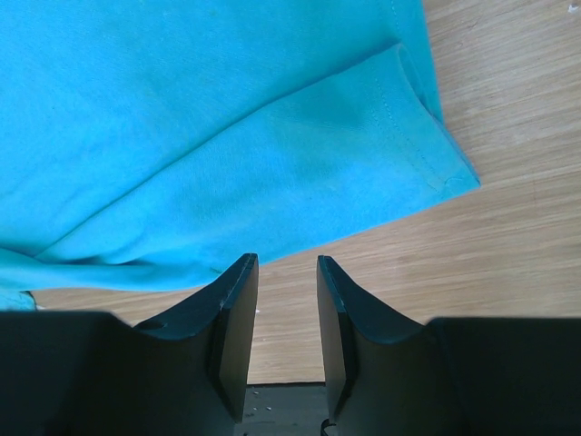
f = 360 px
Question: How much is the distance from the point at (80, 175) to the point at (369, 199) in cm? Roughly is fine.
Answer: 20 cm.

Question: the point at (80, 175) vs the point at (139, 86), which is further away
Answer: The point at (80, 175).

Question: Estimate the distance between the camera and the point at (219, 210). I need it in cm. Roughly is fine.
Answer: 24 cm.

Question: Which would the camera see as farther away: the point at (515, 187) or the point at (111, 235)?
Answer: The point at (111, 235).

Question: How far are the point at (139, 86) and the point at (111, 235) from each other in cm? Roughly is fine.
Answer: 12 cm.

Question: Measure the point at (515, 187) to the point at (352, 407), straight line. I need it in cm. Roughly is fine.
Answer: 17 cm.

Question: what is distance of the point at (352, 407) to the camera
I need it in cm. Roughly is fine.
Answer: 7 cm.

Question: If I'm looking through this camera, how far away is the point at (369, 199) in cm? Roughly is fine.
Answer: 21 cm.

